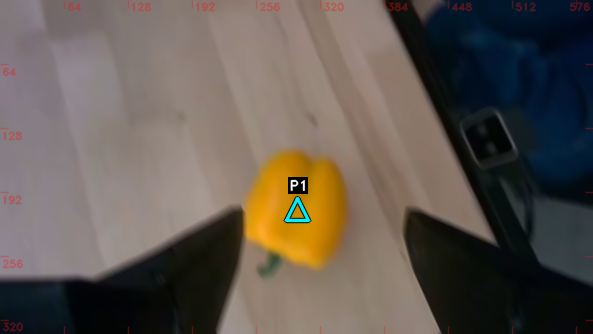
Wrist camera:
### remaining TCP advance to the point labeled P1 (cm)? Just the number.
7.7

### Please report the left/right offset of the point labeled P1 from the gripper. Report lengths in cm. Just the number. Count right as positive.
-1.2

